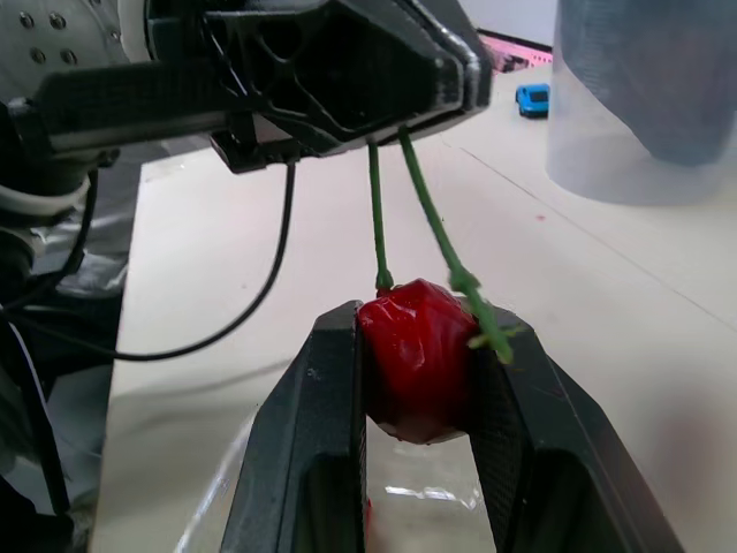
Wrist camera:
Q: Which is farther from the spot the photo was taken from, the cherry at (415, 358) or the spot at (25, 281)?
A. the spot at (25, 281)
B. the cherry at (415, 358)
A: A
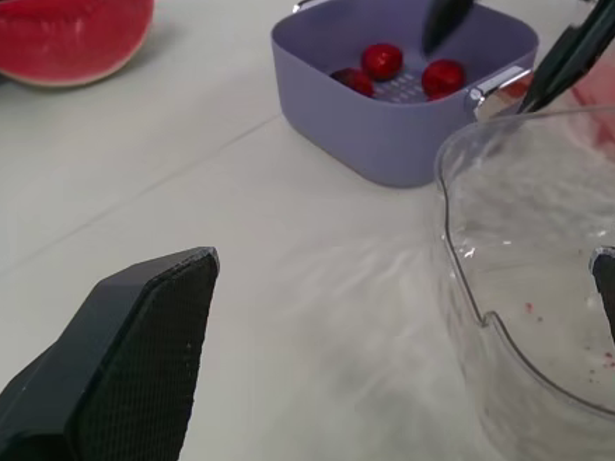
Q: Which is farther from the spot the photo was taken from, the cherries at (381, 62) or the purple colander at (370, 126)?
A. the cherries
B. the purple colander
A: A
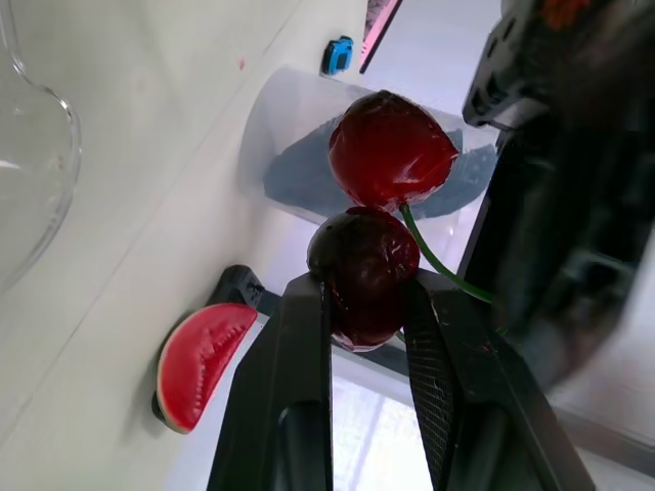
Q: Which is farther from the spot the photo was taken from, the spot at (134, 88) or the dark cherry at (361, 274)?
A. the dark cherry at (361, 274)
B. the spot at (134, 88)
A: B
